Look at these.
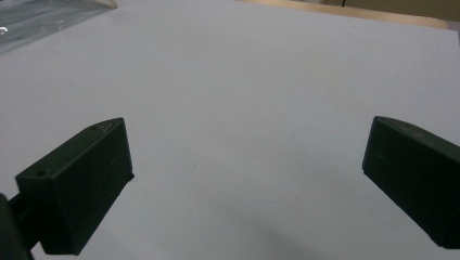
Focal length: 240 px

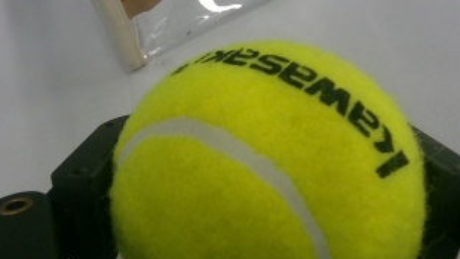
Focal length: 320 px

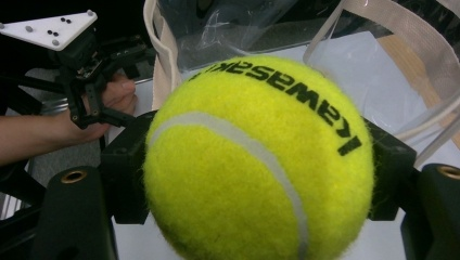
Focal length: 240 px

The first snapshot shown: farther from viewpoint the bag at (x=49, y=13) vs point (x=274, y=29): The bag at (x=49, y=13).
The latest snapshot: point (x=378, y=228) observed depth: 288 millimetres.
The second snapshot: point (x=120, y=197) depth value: 61 millimetres.
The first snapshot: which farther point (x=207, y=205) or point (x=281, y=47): Point (x=281, y=47).
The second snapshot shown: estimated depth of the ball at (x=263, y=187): 50 millimetres.
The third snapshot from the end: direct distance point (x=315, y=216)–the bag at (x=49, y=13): 556 millimetres.
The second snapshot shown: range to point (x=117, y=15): 131 millimetres.
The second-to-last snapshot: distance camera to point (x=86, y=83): 162 millimetres.
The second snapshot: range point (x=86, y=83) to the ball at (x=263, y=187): 140 millimetres.
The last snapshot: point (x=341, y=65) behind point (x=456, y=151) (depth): 89 millimetres.
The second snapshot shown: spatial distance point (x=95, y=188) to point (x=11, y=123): 120 millimetres.
